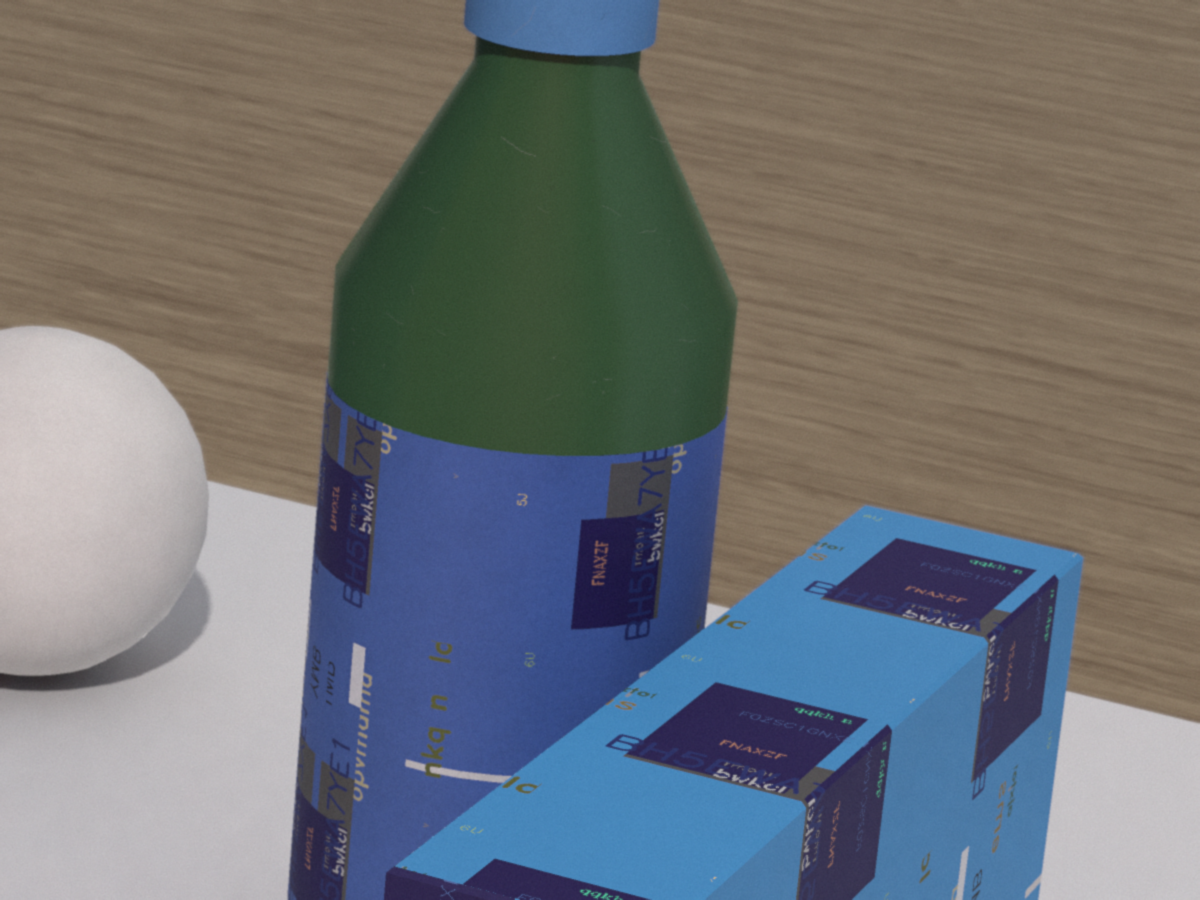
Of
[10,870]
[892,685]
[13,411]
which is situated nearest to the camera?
[892,685]

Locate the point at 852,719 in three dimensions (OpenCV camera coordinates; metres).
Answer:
(0.036, 0.038, 0.653)

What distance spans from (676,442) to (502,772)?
59 mm

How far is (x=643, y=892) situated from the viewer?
59.0 centimetres

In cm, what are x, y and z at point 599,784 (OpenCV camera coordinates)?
(0.0, 4.5, 62.2)

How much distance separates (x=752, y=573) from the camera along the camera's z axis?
331.2 cm

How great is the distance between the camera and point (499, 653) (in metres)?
0.714

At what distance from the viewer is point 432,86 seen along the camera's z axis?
15.005 ft

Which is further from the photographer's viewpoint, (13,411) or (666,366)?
(13,411)

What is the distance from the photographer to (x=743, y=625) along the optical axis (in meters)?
0.685

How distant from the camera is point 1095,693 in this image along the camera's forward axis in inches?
123.88

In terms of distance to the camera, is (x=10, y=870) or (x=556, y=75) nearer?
(x=556, y=75)

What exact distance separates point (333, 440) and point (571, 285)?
5.1 centimetres

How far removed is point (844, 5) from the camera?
5084 millimetres

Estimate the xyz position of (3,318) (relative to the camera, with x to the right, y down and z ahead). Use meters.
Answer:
(-0.484, -0.107, 3.725)

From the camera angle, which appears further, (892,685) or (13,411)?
(13,411)

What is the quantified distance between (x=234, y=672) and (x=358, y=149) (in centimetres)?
344.6

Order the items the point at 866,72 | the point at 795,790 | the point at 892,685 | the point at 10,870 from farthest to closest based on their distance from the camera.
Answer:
the point at 866,72 → the point at 10,870 → the point at 892,685 → the point at 795,790

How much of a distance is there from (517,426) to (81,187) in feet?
11.312

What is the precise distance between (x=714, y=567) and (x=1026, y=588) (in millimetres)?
2606

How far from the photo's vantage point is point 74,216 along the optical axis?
402.3cm

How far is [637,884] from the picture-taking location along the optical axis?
1.942ft

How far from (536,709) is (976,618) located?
7.2 centimetres
